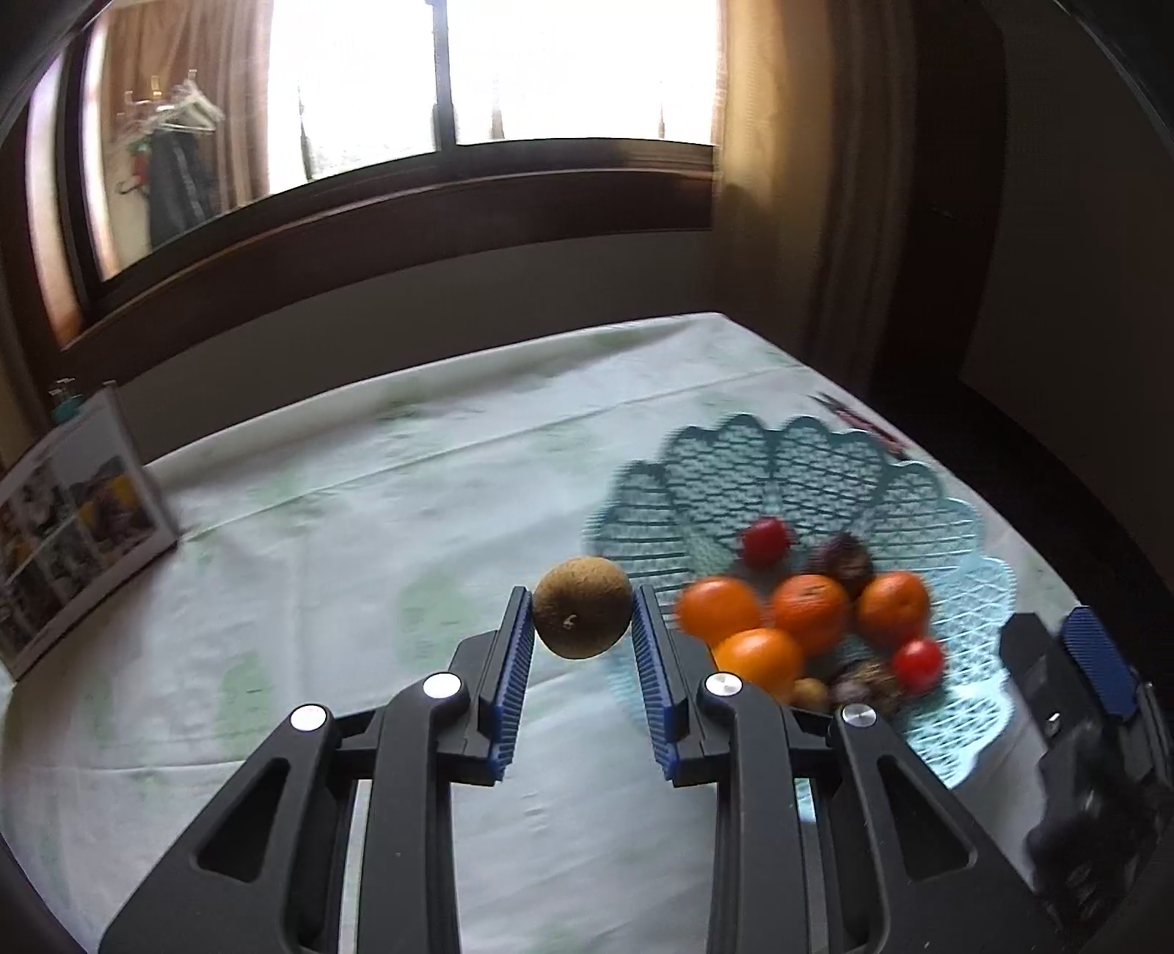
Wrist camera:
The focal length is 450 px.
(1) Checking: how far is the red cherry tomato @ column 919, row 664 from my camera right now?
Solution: Approx. 5.7 in.
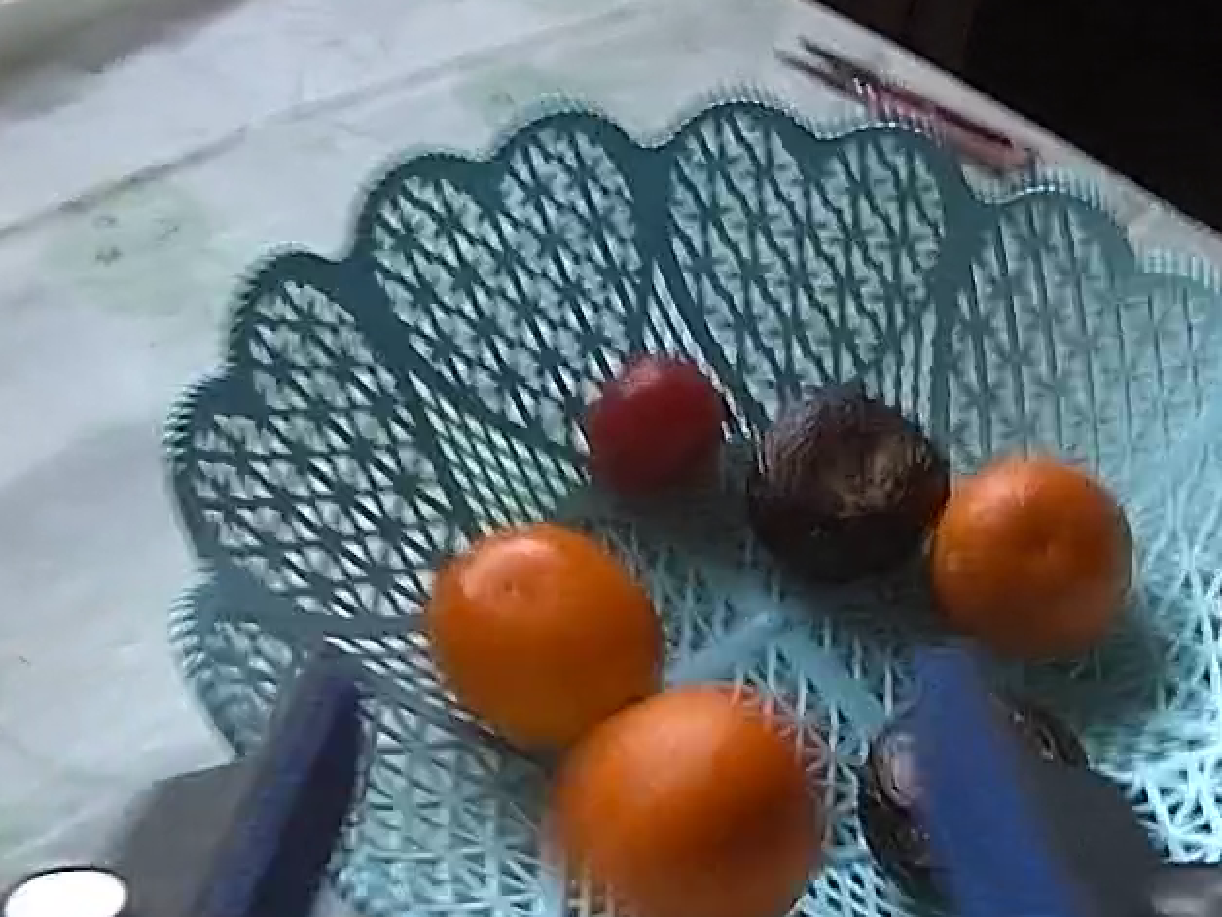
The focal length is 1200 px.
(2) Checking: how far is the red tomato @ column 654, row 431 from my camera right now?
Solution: Approx. 9.5 in.
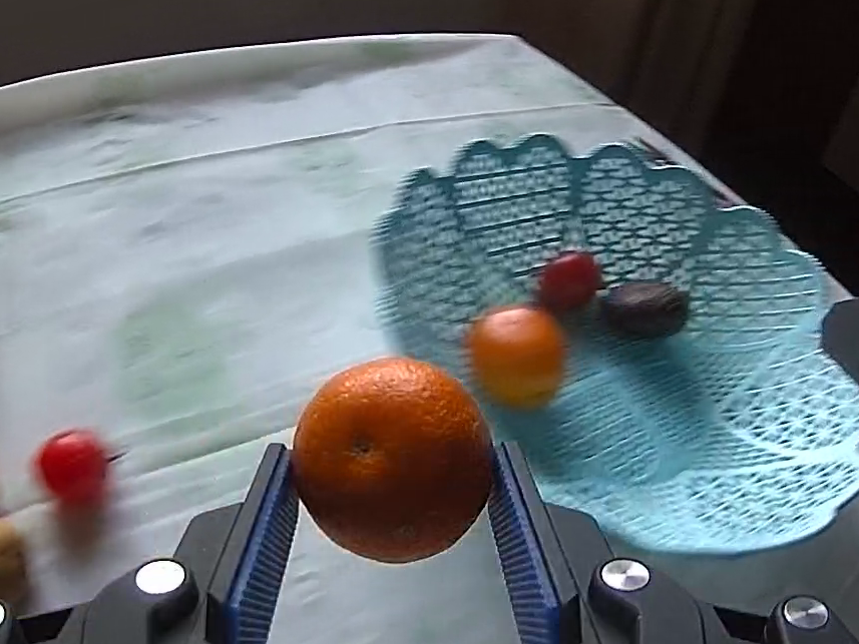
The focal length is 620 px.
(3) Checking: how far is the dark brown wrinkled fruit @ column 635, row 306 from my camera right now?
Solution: Approx. 10.0 in.
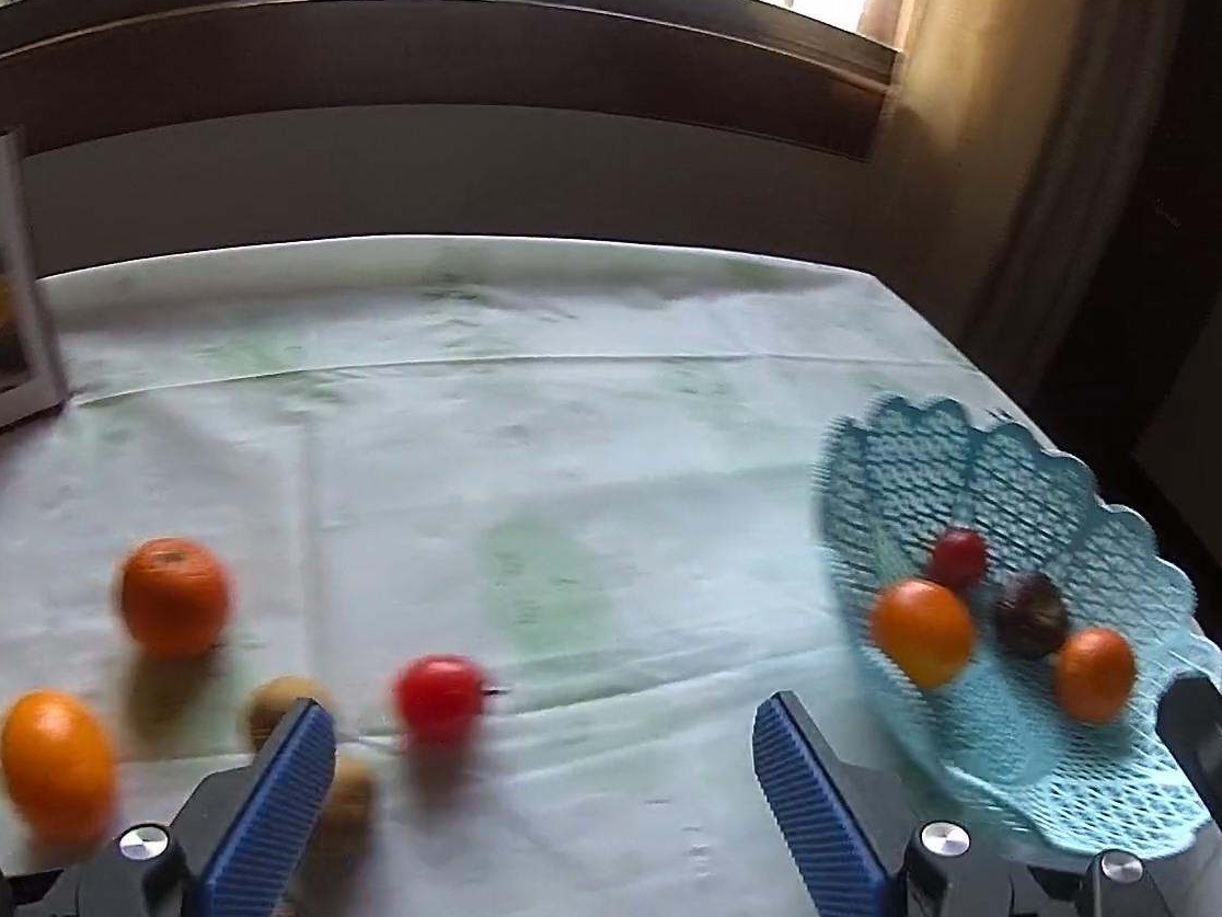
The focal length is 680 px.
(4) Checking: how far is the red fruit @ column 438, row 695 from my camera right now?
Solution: Approx. 6.9 in.
